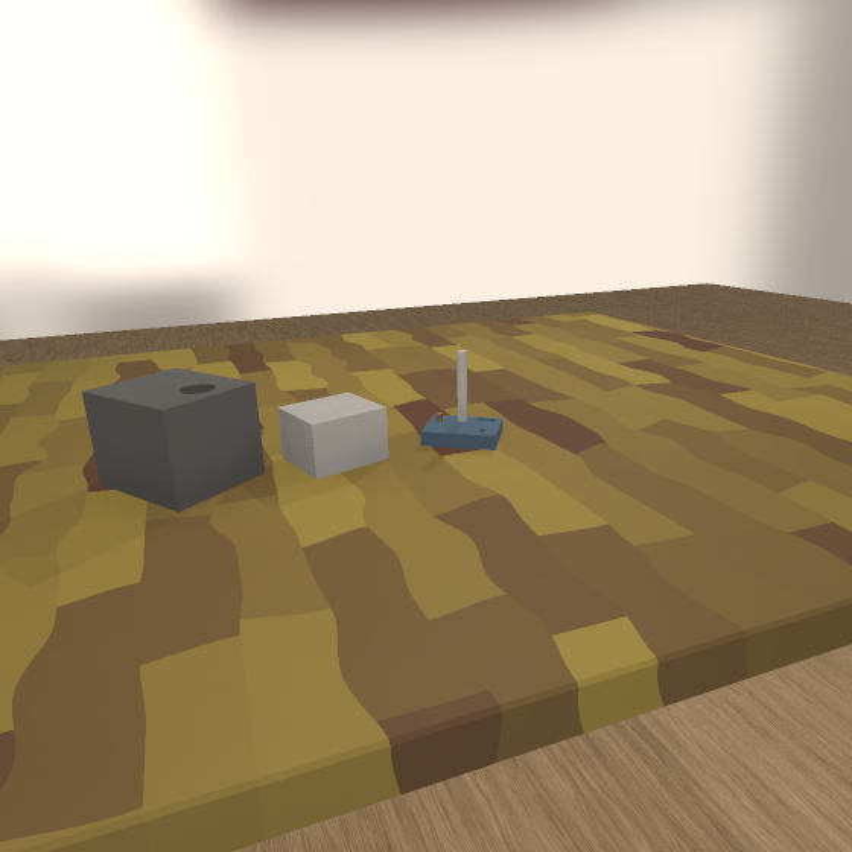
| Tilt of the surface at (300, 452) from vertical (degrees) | 0° |
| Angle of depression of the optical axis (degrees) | 19° |
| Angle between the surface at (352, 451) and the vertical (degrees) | 0° |
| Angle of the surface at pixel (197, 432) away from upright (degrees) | 0° |
